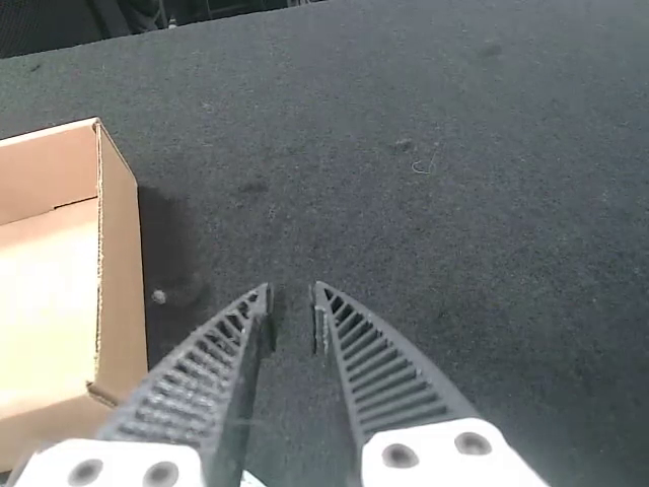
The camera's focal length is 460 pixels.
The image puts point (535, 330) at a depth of 19.7 centimetres.
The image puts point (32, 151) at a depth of 22.7 centimetres.
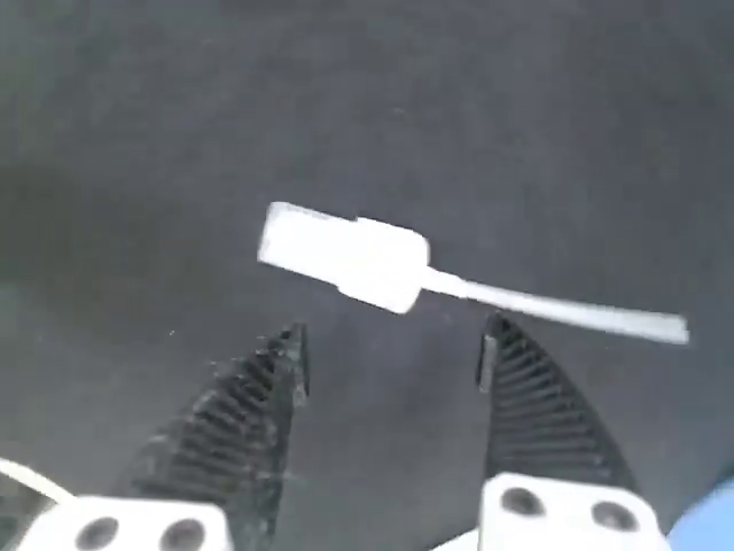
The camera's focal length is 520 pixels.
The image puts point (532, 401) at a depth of 10.0 centimetres.
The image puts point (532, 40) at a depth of 13.1 centimetres.
